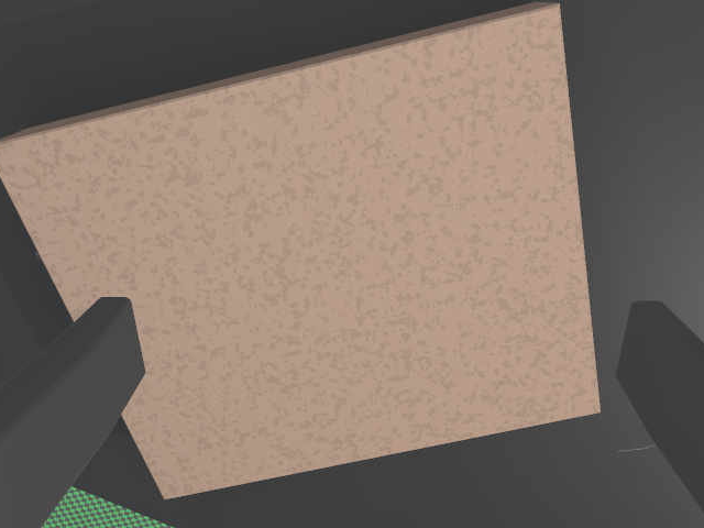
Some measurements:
dist the surface at <125, 460> to the box near <330, 250> (cm)	17.1
camera-to-box near <330, 250> distance (cm)	22.8
the surface at <424, 498> depth (from camera) (cm)	32.0
distance camera to the surface at <572, 336> (cm)	24.2
